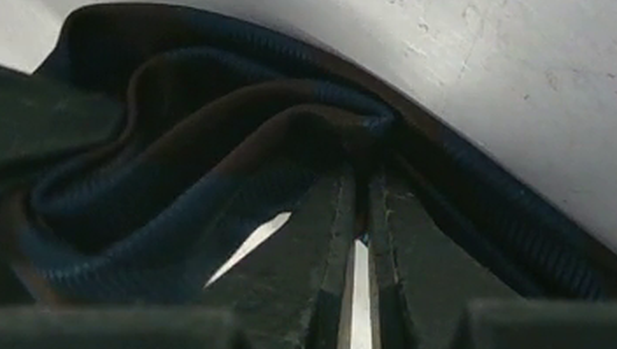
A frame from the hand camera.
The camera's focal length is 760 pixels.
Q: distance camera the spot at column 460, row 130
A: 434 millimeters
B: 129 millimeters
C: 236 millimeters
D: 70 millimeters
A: B
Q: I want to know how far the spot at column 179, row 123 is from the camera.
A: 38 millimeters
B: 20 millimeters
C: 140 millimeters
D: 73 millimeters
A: C
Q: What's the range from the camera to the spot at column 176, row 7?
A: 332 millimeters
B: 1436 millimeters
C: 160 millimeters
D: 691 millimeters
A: C
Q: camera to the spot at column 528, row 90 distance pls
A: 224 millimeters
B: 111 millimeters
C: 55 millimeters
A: B
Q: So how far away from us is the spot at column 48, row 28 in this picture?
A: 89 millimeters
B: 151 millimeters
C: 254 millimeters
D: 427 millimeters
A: C
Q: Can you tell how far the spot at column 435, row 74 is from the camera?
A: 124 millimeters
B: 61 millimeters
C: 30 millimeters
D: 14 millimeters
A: A
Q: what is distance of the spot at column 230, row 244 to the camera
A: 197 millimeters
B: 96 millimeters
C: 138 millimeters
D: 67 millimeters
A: C
